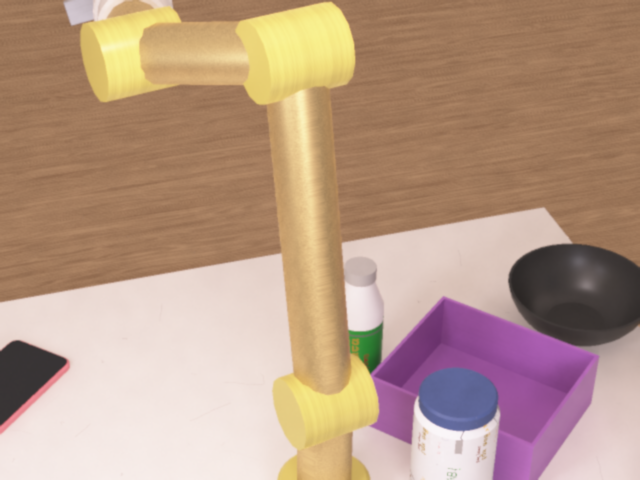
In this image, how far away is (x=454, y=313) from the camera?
52.09 inches

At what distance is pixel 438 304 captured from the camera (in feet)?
4.31

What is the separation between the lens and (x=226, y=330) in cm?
137.2

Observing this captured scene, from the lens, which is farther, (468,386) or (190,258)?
(190,258)

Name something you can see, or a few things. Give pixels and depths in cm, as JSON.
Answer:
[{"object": "bowl", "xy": [577, 293], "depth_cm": 141.7}, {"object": "bin", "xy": [514, 370], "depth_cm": 131.7}]

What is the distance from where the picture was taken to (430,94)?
352.5 centimetres

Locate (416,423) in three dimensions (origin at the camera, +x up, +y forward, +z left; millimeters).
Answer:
(-155, 1116, -81)

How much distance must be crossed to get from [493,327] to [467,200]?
1828mm

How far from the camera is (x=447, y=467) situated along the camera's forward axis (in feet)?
3.65

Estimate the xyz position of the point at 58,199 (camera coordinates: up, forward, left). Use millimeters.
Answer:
(95, 3103, 613)

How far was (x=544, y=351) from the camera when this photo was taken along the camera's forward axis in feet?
4.21

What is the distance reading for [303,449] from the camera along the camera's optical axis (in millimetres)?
1112

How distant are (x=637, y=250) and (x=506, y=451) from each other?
187.2 centimetres

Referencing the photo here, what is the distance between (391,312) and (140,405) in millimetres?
289

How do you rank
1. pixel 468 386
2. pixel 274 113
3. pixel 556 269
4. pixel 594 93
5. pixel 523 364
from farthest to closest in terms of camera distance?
pixel 594 93 → pixel 556 269 → pixel 523 364 → pixel 468 386 → pixel 274 113

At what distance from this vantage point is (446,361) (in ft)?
4.37

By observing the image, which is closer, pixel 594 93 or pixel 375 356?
pixel 375 356

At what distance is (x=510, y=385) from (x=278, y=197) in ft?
1.33
